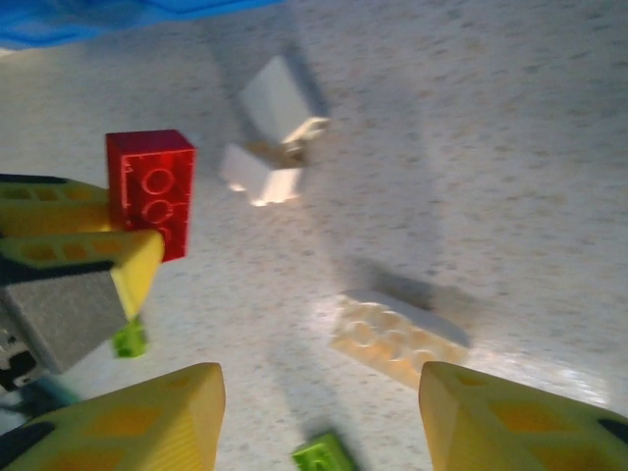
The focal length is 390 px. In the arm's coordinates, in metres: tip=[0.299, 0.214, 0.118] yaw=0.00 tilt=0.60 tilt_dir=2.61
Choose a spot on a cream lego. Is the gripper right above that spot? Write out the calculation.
Cream lego: pixel (397, 337)
Going straight down, the gripper lands at: (434, 276)
Offset right in the picture ≈ -0.011 m
Offset up in the picture ≈ -0.026 m
Picture right, in the arm's axes = (cos(yaw), sin(yaw)) = (cos(0.00), sin(0.00)) = (1.000, 0.000)
Picture up, in the arm's axes = (-sin(yaw), cos(yaw)) = (0.000, 1.000)
Move = offset right * picture right + offset up * picture up = -0.011 * (1.000, 0.000) + (-0.026) * (0.000, 1.000) = (-0.011, -0.026) m
Target = tip + move = (0.299, 0.214) + (-0.011, -0.026) = (0.288, 0.188) m
Distance to move = sqrt((-0.011)^2 + (-0.026)^2) = 0.028 m
Lined up (within 0.02 m)? 0.028 >= 0.02, so no
